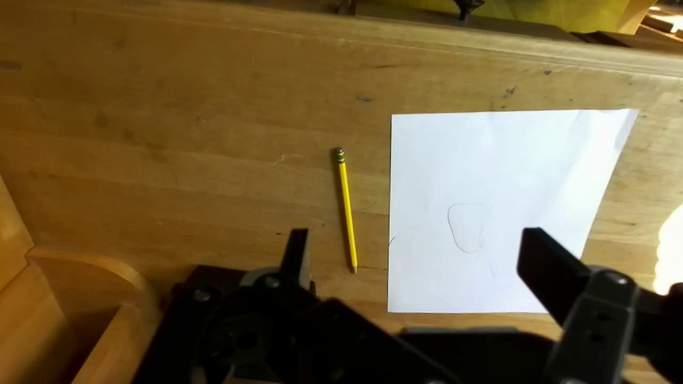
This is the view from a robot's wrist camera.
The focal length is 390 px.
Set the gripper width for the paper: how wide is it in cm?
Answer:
Around 21.6cm across.
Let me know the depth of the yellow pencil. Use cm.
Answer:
37.8cm or so.
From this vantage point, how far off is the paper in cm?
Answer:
Looks like 38.9cm.
